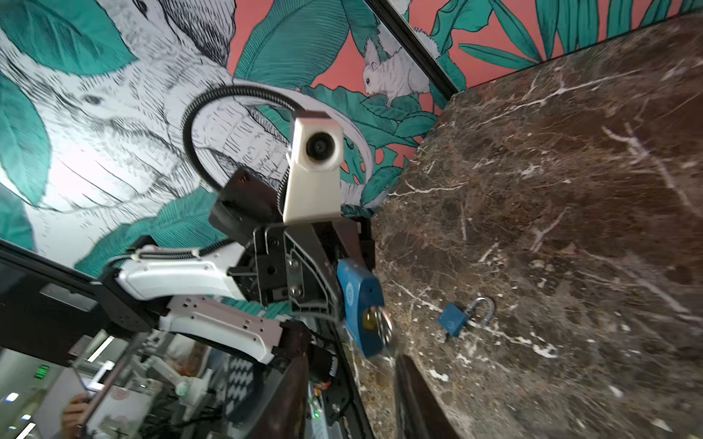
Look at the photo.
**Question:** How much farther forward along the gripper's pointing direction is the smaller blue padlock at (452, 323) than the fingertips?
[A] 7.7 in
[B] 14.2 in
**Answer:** [A] 7.7 in

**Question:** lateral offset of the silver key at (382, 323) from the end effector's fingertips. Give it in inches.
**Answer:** 0.7 in right

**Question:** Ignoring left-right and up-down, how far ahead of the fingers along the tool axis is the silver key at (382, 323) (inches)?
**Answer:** 0.9 in

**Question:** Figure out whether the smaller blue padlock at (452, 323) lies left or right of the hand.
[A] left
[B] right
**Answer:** [B] right

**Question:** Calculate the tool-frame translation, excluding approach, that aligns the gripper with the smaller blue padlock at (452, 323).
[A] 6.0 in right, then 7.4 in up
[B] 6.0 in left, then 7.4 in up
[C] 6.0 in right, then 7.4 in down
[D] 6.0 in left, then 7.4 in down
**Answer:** [C] 6.0 in right, then 7.4 in down

